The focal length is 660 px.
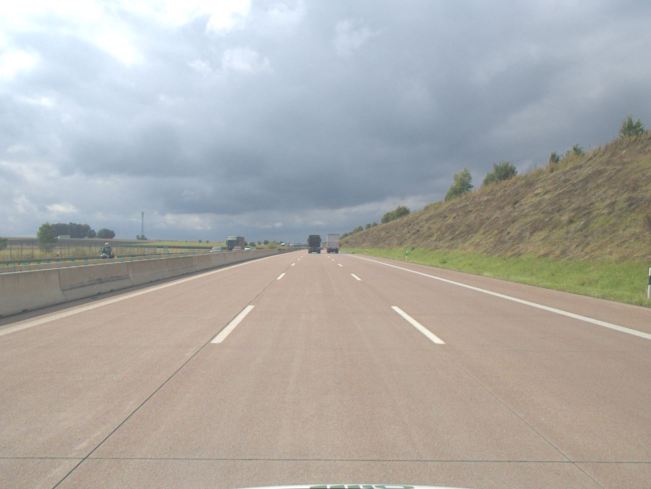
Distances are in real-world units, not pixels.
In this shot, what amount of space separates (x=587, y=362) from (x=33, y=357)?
24.0 feet

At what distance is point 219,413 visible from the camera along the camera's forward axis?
5951 millimetres

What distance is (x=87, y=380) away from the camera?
726 cm

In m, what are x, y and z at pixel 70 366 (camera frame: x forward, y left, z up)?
(8.15, 3.16, -1.43)

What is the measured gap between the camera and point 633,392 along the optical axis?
6.98 meters

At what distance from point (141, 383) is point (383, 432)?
3066 millimetres

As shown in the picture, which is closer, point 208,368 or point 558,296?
point 208,368

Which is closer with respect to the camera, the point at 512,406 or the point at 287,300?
the point at 512,406

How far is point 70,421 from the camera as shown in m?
5.66

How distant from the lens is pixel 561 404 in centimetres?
645

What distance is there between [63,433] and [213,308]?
10.2 metres

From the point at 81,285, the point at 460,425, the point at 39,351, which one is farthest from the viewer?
the point at 81,285

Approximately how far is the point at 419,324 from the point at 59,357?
6.57 metres

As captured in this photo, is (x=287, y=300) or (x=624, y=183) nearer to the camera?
(x=287, y=300)

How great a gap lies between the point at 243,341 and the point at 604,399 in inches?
215

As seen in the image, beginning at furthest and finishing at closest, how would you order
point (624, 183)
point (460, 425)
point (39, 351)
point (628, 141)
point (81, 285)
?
1. point (628, 141)
2. point (624, 183)
3. point (81, 285)
4. point (39, 351)
5. point (460, 425)

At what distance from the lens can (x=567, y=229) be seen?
41409 millimetres

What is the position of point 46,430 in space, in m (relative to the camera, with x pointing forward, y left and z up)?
(5.39, 2.28, -1.45)

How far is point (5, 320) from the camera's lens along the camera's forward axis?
12726 millimetres

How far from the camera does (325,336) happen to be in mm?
10923

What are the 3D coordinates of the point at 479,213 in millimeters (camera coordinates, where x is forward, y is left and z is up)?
(78295, -18432, 3530)

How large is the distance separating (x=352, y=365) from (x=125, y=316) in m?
7.14

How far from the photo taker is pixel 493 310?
15459 millimetres
